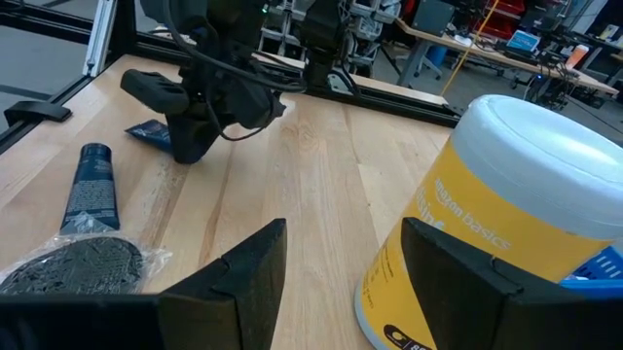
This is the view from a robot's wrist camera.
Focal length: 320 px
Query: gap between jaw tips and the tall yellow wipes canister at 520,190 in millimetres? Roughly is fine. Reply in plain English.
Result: I estimate 108 millimetres.
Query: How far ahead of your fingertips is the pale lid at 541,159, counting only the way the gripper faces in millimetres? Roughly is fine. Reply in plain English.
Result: Approx. 51 millimetres.
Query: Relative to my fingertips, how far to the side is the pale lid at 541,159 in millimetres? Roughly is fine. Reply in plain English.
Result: Best guess: 101 millimetres right.
